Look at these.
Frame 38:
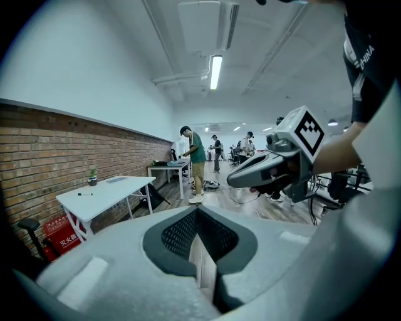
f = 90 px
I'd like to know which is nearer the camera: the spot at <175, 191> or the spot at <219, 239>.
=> The spot at <219, 239>.
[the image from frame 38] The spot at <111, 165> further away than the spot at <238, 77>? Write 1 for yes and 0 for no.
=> 0
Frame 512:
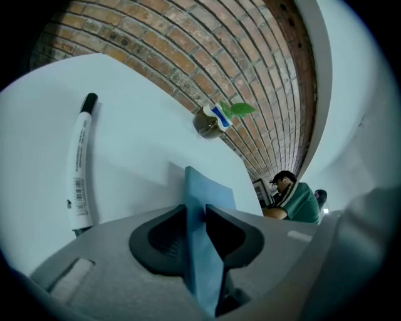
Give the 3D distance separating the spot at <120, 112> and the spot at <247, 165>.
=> Approximately 0.96 m.
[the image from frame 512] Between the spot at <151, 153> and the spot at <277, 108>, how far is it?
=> Approximately 0.65 m.
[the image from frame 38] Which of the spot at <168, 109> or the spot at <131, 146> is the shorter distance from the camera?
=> The spot at <131, 146>.
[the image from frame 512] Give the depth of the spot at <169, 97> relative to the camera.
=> Approximately 0.25 m.
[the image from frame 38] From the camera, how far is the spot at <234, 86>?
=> Approximately 2.73 m.
